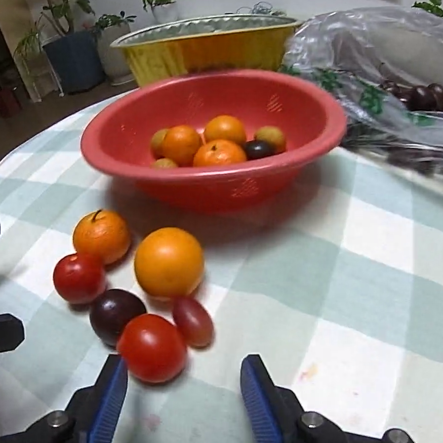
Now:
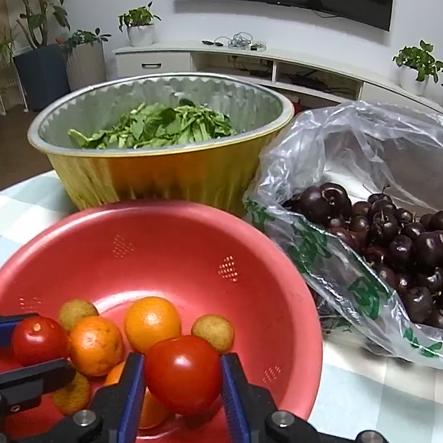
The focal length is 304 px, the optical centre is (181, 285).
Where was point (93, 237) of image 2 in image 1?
[173, 94]
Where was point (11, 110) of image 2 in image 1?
[46, 96]
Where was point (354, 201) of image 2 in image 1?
hidden
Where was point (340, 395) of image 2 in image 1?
[374, 180]
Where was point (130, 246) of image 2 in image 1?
[200, 101]
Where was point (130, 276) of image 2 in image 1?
[201, 122]
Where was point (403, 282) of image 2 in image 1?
hidden
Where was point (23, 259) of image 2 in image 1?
[124, 102]
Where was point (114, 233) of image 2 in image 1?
[188, 92]
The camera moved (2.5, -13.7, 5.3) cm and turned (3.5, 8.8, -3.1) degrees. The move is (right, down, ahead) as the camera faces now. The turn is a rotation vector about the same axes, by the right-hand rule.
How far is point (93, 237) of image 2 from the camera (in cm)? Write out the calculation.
Same point in image 1: (173, 94)
Lens distortion: too large to triangulate
Estimated depth ≈ 20.6 cm
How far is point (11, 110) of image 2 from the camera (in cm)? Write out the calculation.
Same point in image 1: (46, 96)
Lens distortion: too large to triangulate
Estimated depth ≈ 216.3 cm
